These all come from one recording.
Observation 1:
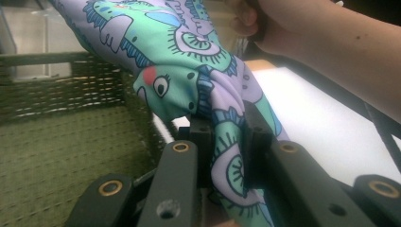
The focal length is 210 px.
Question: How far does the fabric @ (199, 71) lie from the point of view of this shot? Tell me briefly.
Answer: Somewhere near 9.5 centimeters.

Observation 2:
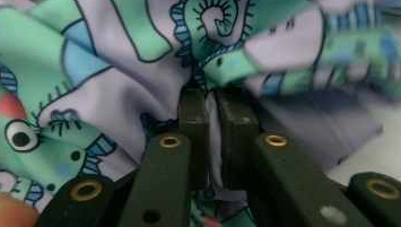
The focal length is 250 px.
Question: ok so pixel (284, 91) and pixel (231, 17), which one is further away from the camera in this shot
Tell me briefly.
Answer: I think pixel (231, 17).

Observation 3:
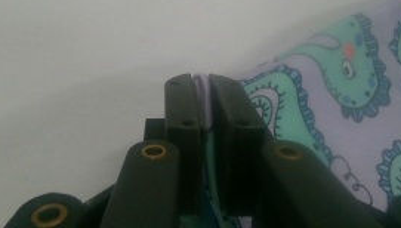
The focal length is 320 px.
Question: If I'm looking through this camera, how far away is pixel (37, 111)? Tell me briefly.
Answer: 11.3 centimeters, roughly.

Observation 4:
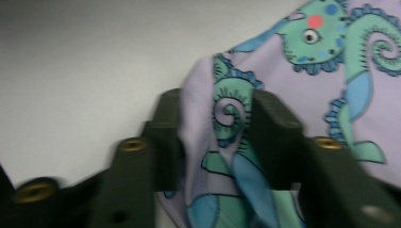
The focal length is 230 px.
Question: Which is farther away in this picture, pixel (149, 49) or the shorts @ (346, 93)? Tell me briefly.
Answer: The farther one is pixel (149, 49).

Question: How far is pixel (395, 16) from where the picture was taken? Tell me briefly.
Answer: About 12.5 centimeters.

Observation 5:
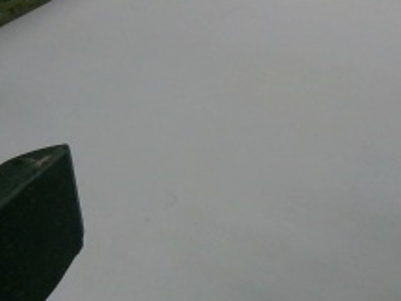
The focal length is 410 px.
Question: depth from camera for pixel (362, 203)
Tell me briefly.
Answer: Maybe 19.2 centimeters.

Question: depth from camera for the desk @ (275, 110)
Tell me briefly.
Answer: Looks like 26.3 centimeters.

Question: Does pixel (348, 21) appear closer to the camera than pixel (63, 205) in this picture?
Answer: Nope

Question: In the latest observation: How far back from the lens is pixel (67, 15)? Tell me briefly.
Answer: About 46.7 centimeters.

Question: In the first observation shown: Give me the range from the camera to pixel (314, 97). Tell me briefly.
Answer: I'd estimate 65.4 centimeters.

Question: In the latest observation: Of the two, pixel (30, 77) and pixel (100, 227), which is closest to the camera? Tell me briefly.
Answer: Pixel (100, 227) is closest.

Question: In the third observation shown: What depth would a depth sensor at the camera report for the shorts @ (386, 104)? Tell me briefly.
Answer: Its depth is about 15.1 centimeters.

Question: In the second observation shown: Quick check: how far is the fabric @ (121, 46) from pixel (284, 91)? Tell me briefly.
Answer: About 6.4 centimeters apart.

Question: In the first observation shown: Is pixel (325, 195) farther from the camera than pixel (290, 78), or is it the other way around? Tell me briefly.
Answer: Looks like pixel (290, 78).

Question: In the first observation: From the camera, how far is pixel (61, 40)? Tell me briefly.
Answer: Its depth is about 203.9 centimeters.

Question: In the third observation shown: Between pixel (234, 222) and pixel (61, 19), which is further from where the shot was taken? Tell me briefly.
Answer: My answer is pixel (61, 19).

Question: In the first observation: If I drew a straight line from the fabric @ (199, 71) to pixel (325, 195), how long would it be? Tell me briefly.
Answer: It comes to 6.7 centimeters.

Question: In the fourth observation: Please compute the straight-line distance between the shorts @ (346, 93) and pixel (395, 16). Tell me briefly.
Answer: 5.8 centimeters

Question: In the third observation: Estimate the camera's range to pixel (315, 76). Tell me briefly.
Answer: Estimated at 13.3 centimeters.

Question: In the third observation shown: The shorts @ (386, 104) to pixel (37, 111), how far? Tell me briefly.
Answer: Approximately 14.8 centimeters.

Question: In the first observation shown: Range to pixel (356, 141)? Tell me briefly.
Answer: 51.4 centimeters or so.

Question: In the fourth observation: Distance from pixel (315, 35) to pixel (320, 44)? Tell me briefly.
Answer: roughly 0.5 centimeters

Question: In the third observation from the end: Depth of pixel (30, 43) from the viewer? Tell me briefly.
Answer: Estimated at 12.2 centimeters.

